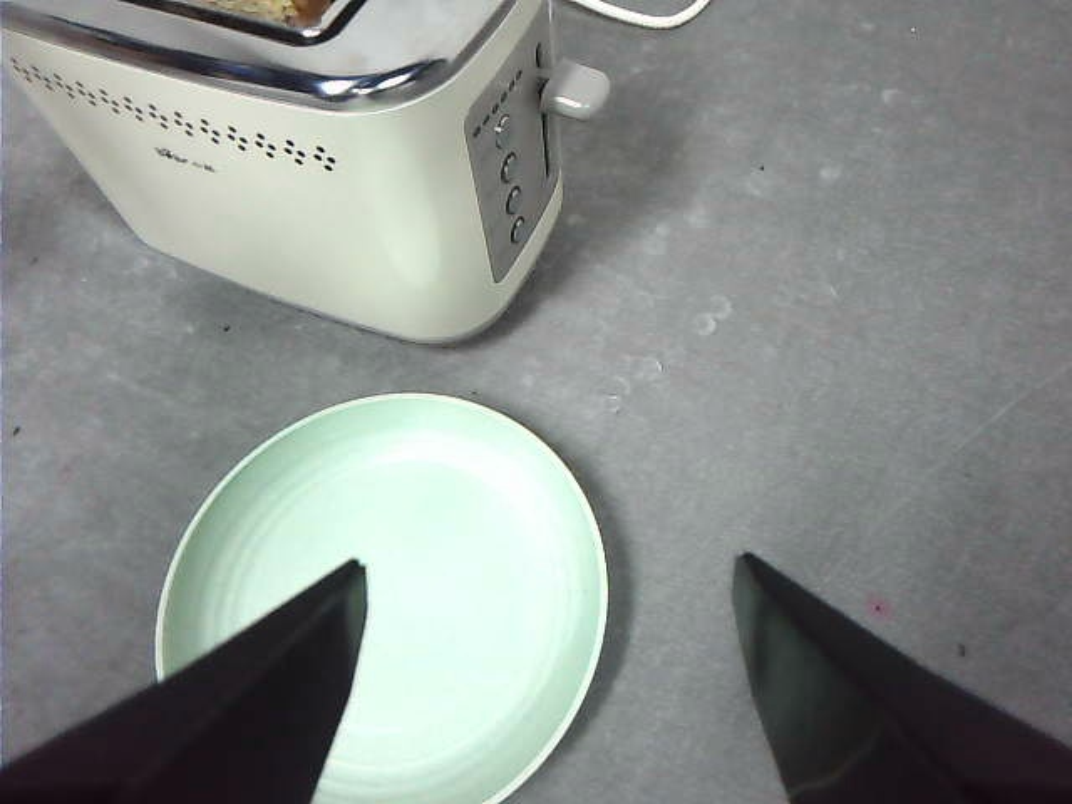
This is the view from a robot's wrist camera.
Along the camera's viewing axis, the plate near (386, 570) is 366 mm out.
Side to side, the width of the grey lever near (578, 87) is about 29 mm.
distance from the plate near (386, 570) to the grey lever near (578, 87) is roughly 245 mm
